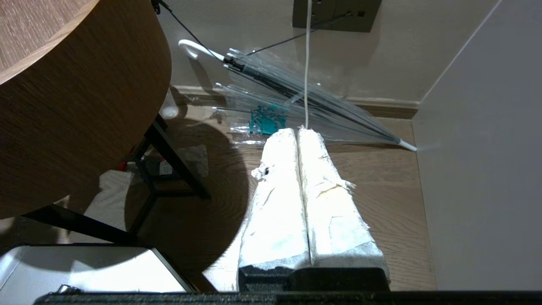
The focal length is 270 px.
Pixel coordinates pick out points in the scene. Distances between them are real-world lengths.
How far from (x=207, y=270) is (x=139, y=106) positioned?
0.514 meters

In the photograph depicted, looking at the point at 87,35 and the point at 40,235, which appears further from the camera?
the point at 40,235

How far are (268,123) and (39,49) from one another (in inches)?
22.68

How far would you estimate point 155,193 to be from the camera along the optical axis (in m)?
0.737

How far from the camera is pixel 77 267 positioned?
1.476ft

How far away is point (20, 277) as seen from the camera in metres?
0.444

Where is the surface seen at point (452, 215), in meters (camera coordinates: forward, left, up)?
(0.586, -0.392, -0.132)

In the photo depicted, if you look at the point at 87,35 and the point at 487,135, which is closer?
the point at 87,35

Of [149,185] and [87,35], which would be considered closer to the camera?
[87,35]

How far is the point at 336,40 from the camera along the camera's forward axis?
62.0cm

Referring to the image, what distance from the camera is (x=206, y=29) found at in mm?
620

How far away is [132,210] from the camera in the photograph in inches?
29.71

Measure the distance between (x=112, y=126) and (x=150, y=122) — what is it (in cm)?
6.2

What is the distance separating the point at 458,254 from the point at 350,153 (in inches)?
13.49

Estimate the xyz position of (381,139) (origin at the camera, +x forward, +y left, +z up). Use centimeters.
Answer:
(78.2, -31.5, 4.6)

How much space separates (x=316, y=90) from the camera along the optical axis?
2.333ft

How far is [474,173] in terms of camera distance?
0.522 m

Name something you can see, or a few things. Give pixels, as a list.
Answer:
- folded clear umbrella [296, 97]
